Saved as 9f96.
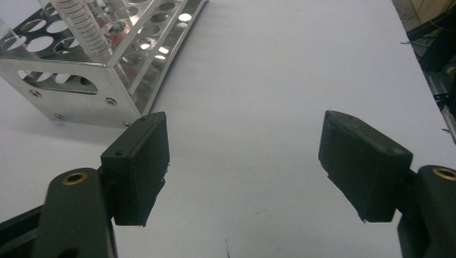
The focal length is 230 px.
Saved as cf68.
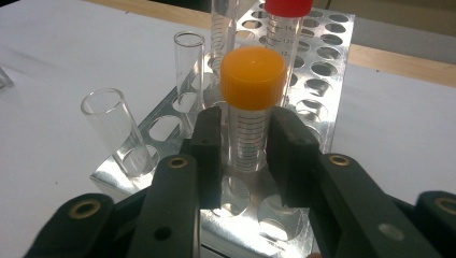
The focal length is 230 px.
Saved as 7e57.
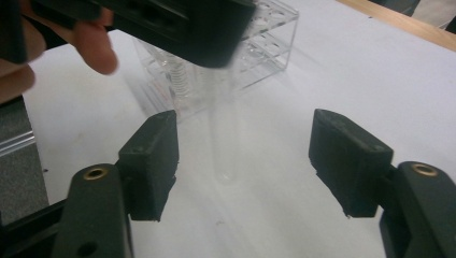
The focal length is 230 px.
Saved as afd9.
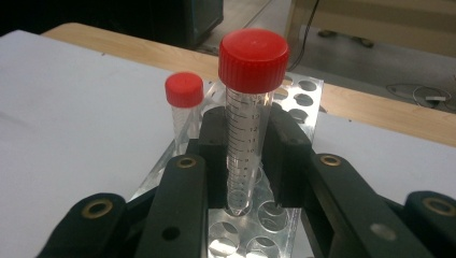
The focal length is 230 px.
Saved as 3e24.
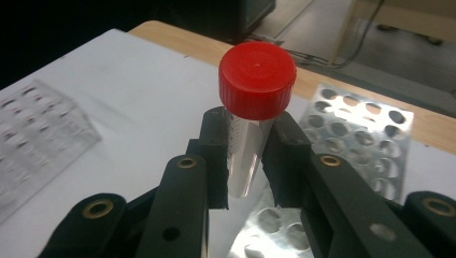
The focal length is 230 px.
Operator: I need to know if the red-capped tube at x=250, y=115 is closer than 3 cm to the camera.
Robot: no
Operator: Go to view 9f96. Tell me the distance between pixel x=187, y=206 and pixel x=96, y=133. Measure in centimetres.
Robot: 11
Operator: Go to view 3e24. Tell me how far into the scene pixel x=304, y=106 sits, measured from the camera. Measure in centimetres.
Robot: 35
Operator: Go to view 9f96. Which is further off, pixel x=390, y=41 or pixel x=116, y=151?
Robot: pixel x=390, y=41
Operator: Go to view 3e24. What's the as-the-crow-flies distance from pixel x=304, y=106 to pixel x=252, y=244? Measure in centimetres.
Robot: 24
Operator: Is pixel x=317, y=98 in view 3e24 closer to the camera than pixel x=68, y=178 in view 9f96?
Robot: no
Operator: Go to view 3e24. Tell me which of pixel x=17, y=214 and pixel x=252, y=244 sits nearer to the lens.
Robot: pixel x=252, y=244
